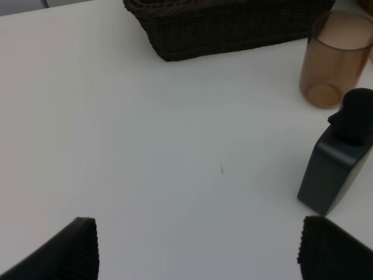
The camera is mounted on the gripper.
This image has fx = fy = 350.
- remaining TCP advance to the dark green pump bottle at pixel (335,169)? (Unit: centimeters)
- 15.2 centimeters forward.
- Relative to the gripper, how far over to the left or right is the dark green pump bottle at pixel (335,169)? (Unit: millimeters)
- For the dark green pump bottle at pixel (335,169): 114 millimeters right.
